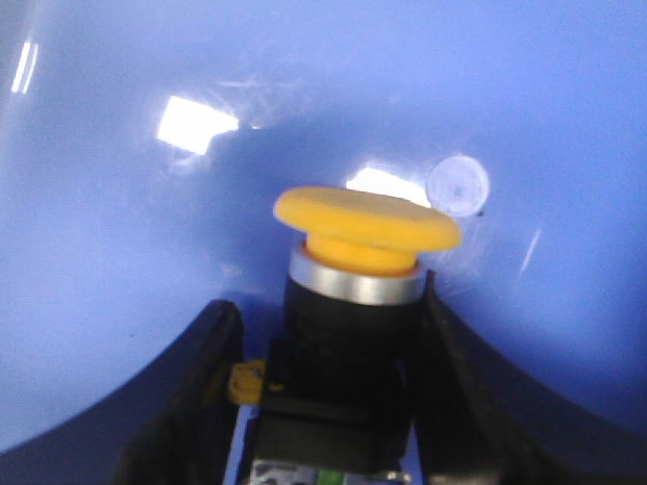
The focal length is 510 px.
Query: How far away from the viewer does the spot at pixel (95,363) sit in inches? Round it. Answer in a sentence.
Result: The spot at pixel (95,363) sits about 5 inches away.
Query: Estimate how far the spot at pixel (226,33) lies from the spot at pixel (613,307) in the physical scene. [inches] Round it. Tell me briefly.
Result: About 5 inches, straight-line.
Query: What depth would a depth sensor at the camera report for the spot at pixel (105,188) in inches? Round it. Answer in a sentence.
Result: That's 5 inches.
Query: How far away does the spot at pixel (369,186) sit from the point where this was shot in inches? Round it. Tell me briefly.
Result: Approximately 5 inches.
